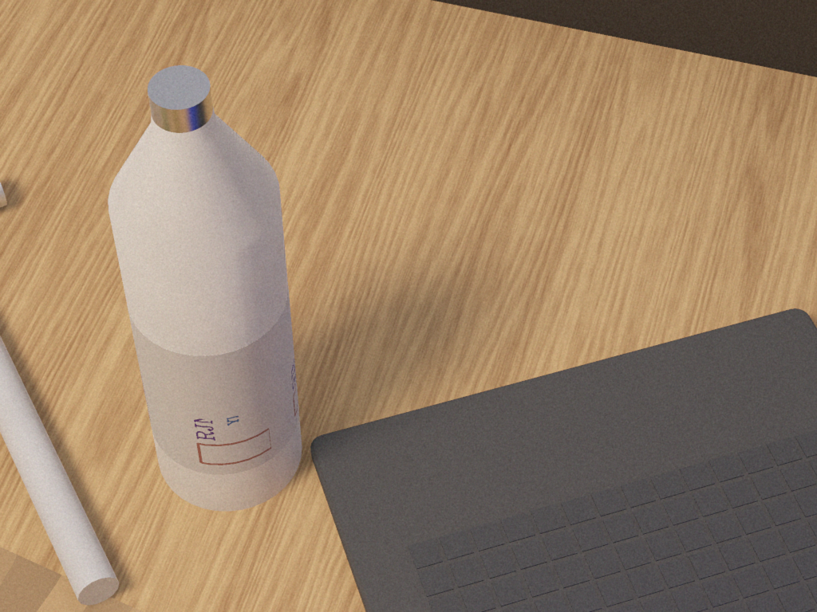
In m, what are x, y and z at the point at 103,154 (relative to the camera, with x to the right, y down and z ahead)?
(-0.212, -0.105, 1.275)

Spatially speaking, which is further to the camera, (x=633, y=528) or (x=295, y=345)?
(x=295, y=345)

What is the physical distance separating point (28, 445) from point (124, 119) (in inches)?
11.70

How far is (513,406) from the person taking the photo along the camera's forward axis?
3.696ft

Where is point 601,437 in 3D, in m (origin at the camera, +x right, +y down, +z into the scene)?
(0.117, 0.080, 1.112)

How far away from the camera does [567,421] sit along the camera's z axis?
3.671ft

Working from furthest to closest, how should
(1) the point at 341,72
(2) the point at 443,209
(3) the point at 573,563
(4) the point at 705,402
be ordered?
1. (1) the point at 341,72
2. (2) the point at 443,209
3. (4) the point at 705,402
4. (3) the point at 573,563

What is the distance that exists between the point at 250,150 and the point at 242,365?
0.126 m

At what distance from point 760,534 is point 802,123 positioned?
0.352 metres

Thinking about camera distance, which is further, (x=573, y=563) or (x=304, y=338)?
(x=304, y=338)

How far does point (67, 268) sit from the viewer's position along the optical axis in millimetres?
1211

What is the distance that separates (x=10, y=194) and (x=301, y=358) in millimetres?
247

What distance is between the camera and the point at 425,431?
43.89 inches

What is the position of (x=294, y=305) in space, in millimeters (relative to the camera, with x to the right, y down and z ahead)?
(-74, 0, 1191)

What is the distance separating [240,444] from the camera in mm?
1042

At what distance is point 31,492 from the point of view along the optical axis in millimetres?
1079

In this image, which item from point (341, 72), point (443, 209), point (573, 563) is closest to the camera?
point (573, 563)

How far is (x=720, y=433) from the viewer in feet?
3.652

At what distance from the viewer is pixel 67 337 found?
117.5 cm

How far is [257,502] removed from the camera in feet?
3.590

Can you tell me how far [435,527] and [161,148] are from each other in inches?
12.07

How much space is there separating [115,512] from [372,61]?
41.2 cm
